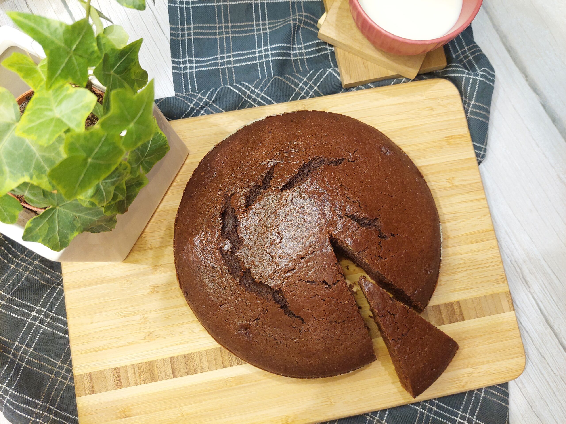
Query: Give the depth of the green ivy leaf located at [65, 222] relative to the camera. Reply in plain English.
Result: From where the picture was taken, the green ivy leaf located at [65, 222] is about 329 mm away.
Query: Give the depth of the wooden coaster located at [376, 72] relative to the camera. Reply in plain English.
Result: From where the picture was taken, the wooden coaster located at [376, 72] is about 486 mm away.
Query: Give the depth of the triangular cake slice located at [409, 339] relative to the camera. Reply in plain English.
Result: From where the picture was taken, the triangular cake slice located at [409, 339] is about 421 mm away.
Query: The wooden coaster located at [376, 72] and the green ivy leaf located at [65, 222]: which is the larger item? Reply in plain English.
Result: Comparing the wooden coaster located at [376, 72] with the green ivy leaf located at [65, 222] by longest dimension, the larger is the wooden coaster.
